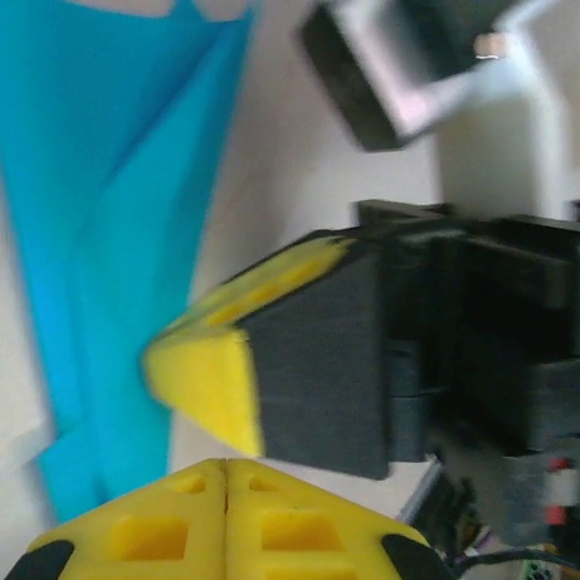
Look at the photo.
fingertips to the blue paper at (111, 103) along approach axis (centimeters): 6.8
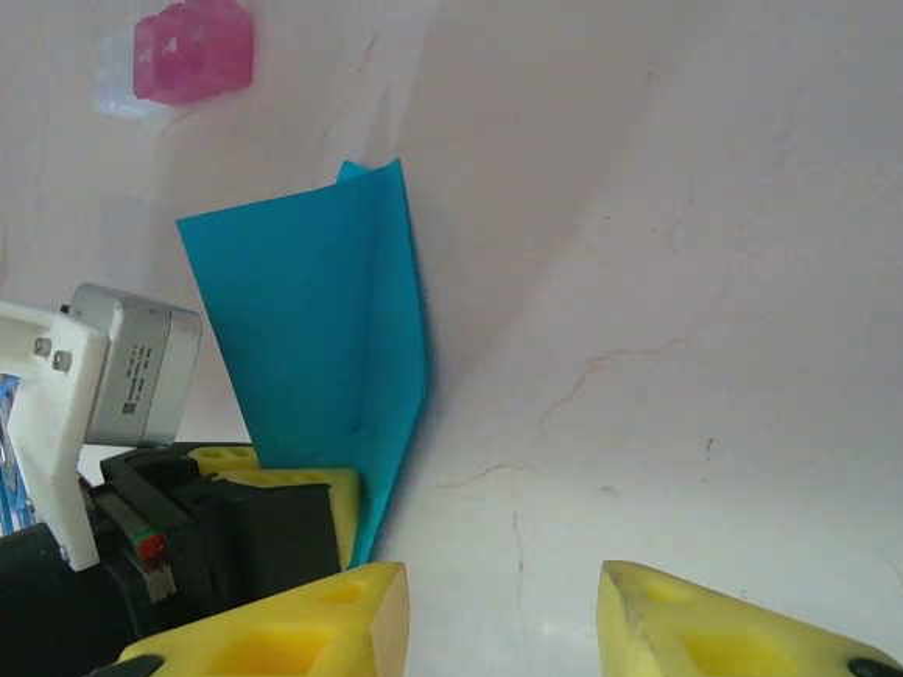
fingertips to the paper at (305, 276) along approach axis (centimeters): 15.9
